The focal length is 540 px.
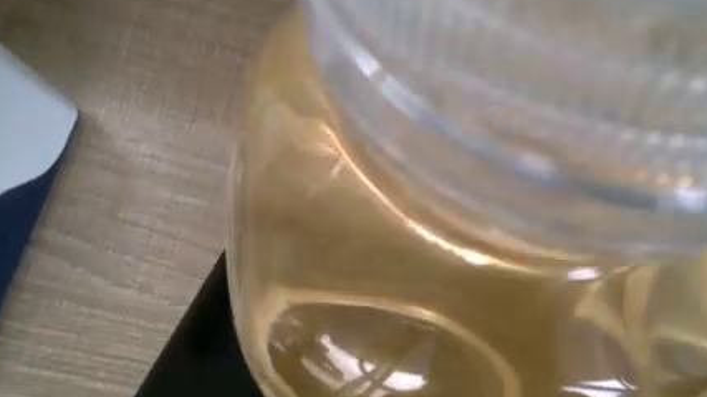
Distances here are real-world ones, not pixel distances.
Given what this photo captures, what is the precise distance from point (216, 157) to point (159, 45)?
0.048 meters

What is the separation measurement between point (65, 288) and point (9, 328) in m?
0.020

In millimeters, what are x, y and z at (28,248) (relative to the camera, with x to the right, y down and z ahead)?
(-107, 17, 183)

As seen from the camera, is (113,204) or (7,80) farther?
(113,204)

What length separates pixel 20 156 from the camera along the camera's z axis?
0.554 feet

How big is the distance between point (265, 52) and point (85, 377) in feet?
0.419

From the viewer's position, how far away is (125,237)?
186 mm

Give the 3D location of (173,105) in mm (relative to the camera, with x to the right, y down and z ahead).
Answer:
(-64, -34, 199)

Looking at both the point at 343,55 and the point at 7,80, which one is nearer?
the point at 7,80

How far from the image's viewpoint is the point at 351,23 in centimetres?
21.4

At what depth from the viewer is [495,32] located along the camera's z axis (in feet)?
0.713

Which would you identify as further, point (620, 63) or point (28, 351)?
point (620, 63)

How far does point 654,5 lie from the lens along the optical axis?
0.714 ft

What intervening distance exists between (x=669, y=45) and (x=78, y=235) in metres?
0.235

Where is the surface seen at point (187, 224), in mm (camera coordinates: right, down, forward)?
(-56, 9, 189)

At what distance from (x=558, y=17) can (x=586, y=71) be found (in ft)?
0.082

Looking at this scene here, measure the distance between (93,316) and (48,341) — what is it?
0.050 ft

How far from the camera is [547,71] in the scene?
0.708 ft

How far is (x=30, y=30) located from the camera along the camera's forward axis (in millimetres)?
202

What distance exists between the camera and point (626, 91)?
21.4 cm

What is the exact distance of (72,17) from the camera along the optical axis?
0.204 m
